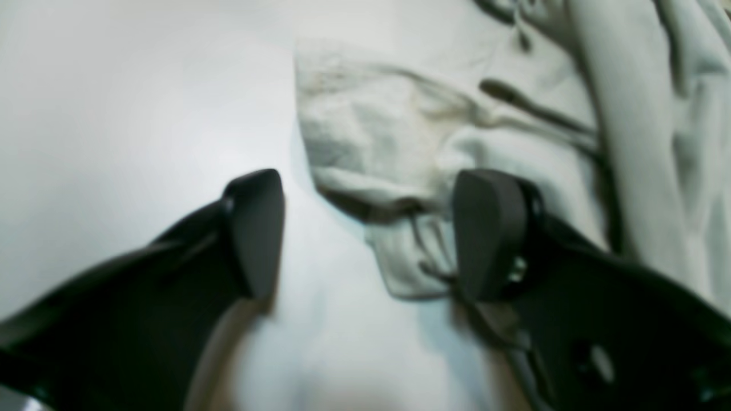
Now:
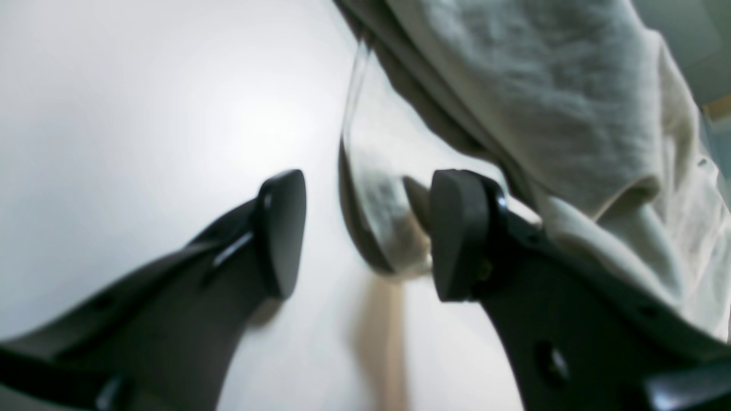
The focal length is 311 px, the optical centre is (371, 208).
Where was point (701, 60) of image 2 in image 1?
out of view
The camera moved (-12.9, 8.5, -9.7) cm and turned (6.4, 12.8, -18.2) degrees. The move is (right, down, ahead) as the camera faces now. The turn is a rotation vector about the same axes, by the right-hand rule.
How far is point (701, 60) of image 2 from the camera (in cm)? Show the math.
In image 1: out of view, so can't triangulate
Depth by eye ≈ 52.6 cm
